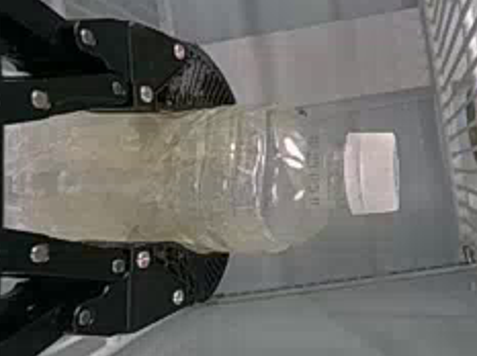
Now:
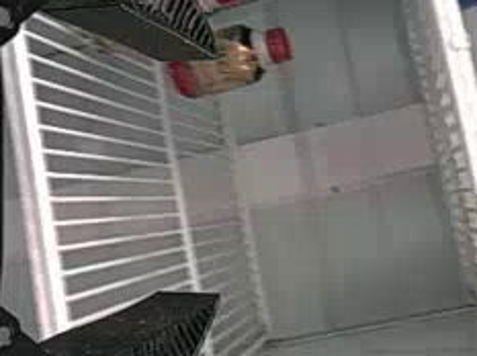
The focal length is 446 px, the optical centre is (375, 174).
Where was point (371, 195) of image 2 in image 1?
[348, 122]
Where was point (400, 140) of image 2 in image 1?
[388, 52]
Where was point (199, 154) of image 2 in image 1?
hidden
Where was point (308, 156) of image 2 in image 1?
[269, 66]
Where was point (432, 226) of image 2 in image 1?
[422, 164]
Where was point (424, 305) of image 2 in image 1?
[405, 262]
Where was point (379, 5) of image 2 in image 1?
out of view
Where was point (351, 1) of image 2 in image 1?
out of view
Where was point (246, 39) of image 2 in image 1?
out of view
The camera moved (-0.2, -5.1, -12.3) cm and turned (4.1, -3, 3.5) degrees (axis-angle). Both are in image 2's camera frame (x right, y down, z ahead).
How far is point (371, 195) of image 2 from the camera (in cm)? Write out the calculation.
In image 1: (348, 122)
Lens distortion: small
With the camera's turn undone = (348, 122) rotated by (-4.1, 3, -3.5) degrees = (369, 155)
Shift in y = 155 - 195 = -40 px
Pixels from centre = 155 - 174 = -19 px
Depth = (focal length * move down - pixels from centre * move ahead) / shift = (446 * (-5.1) - (-19) * (-12.3)) / (-40) = (-2274.6 - 233.7) / (-40) = -2508.3 / (-40) = 62.7 cm
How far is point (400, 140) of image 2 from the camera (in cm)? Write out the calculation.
In image 1: (388, 52)
Lens distortion: small
With the camera's turn undone = (388, 52) rotated by (-4.1, 3, -3.5) degrees = (405, 84)
Shift in y = 84 - 140 = -56 px
Pixels from centre = 84 - 174 = -90 px
Depth = (focal length * move down - pixels from centre * move ahead) / shift = (446 * (-5.1) - (-90) * (-12.3)) / (-56) = (-2274.6 - 1107) / (-56) = -3381.6 / (-56) = 60.4 cm
